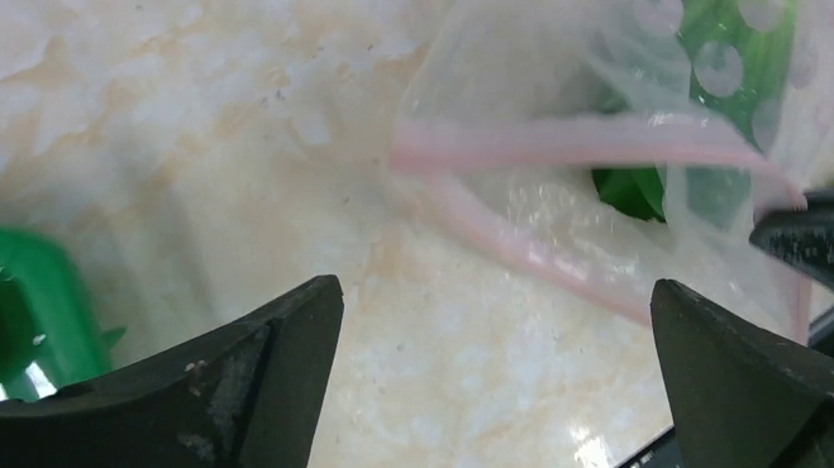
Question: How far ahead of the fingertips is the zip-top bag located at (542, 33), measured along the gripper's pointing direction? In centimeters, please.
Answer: about 17.4 centimeters

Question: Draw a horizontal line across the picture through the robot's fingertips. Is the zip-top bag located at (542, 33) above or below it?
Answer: above

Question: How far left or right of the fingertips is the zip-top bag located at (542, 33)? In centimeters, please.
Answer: 2.5 centimeters right

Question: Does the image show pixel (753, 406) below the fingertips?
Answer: yes

